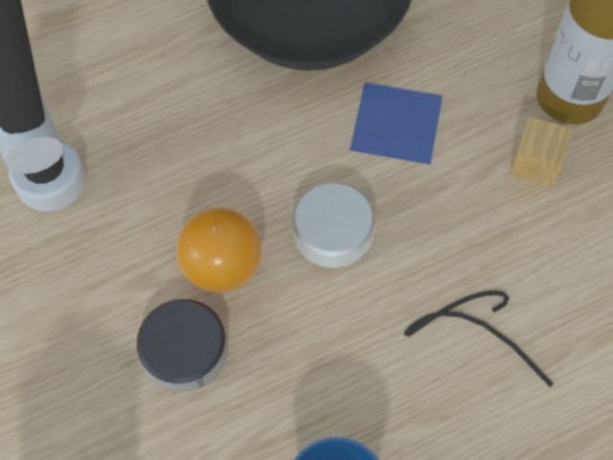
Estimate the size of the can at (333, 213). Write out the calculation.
Actual size ≈ 8.8 cm
Edges: (333, 182), (333, 267)
Size in the image = 267 − 182 = 85 px
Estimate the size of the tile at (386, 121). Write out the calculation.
Actual size ≈ 8.7 cm
Edges: (357, 116), (435, 130)
Size in the image = √((435 − 357)² + (130 − 116)²) = 79 px
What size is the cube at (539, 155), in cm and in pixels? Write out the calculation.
Actual size ≈ 6.4 cm
Edges: (533, 181), (549, 122)
Size in the image = √((549 − 533)² + (181 − 122)²) = 61 px
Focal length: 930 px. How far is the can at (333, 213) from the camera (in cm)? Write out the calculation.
Depth = focal length × actual size / size in the image = 930 × 8.8 / 85 = 96.3 cm
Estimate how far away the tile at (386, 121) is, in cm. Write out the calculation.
Depth = focal length × actual size / size in the image = 930 × 8.7 / 79 = 102.4 cm
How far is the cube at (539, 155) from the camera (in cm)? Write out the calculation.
Depth = focal length × actual size / size in the image = 930 × 6.4 / 61 = 97.6 cm
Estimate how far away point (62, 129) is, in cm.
103.0
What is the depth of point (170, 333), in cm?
88.8
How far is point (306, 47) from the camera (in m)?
1.071
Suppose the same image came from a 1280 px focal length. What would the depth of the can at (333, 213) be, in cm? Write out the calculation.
Depth = focal length × actual size / size in the image = 1280 × 8.8 / 85 = 132.5 cm
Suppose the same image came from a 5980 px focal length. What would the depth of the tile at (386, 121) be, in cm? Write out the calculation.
Depth = focal length × actual size / size in the image = 5980 × 8.7 / 79 = 658.6 cm
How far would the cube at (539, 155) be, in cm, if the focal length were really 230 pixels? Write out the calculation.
Depth = focal length × actual size / size in the image = 230 × 6.4 / 61 = 24.1 cm
